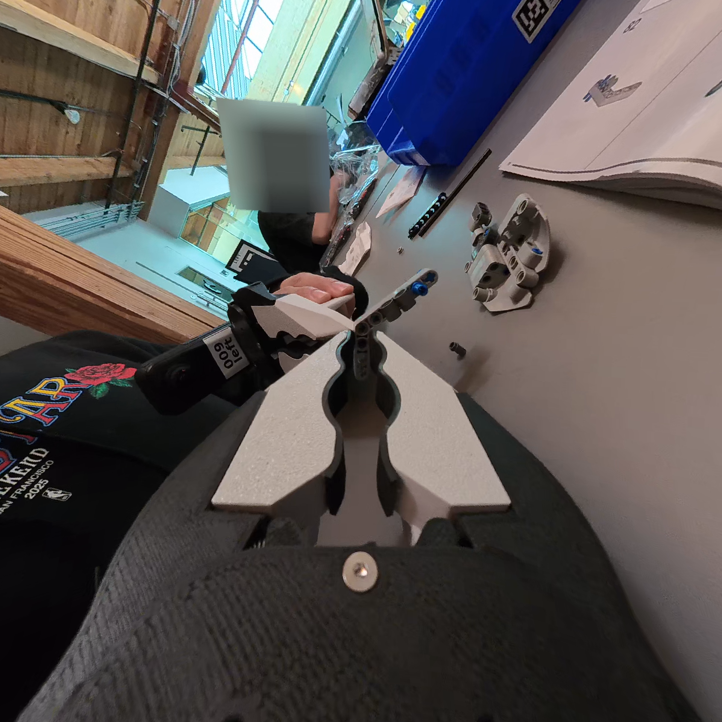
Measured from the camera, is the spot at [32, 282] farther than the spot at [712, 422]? yes
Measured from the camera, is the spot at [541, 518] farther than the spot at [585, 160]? no
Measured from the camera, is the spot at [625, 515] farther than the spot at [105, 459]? no
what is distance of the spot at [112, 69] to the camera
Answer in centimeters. 318.4 centimetres
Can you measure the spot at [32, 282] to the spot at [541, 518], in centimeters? 100.1 centimetres
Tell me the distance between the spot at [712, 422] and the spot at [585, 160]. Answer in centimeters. 15.3 centimetres
